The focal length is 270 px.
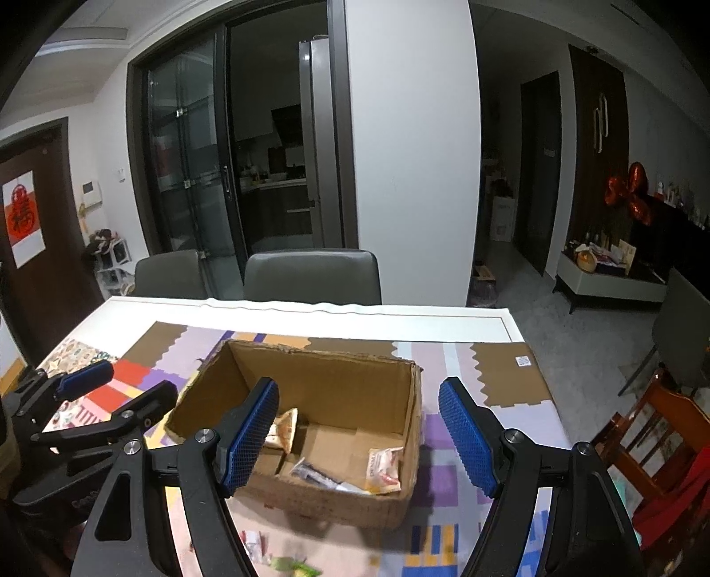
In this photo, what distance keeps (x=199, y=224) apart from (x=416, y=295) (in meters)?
1.47

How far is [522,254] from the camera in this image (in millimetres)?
2806

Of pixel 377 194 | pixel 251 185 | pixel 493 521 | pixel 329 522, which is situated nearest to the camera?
pixel 493 521

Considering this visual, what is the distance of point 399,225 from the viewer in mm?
1307

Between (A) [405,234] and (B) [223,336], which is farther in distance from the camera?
(A) [405,234]

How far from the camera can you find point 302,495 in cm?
16.8

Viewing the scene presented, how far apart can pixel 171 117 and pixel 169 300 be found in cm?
139.4

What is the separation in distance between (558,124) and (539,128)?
46.5cm

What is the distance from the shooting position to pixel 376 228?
4.370 feet

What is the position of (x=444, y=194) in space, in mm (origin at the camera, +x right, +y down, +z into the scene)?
(421, -449, 1197)

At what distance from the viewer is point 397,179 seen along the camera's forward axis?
119.8cm

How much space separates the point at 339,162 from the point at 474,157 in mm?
634

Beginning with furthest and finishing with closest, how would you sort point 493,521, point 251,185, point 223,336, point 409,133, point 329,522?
point 251,185 → point 409,133 → point 223,336 → point 329,522 → point 493,521

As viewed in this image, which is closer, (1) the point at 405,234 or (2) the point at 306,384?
(2) the point at 306,384

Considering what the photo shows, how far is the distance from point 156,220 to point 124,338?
57.31 inches

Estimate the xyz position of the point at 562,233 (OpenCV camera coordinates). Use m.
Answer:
(1.824, -0.523, 1.882)

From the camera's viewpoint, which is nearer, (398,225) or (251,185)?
(398,225)

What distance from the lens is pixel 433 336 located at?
0.53 metres

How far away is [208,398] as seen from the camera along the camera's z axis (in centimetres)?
26.4

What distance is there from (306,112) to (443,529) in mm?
1725

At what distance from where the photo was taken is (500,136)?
9.396 ft

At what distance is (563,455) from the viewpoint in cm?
6.0

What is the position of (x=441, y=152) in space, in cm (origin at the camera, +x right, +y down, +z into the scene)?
(39.0, -62.9, 109.9)
